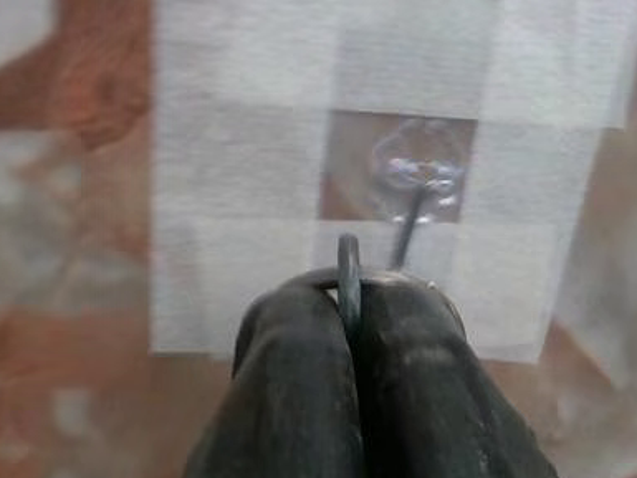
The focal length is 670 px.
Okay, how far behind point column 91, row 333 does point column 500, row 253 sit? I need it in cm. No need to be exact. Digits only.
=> 2
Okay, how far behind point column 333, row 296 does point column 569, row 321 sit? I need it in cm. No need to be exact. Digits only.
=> 5
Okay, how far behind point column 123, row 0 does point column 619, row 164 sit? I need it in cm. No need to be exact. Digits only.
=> 4
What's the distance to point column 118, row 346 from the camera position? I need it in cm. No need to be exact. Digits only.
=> 13
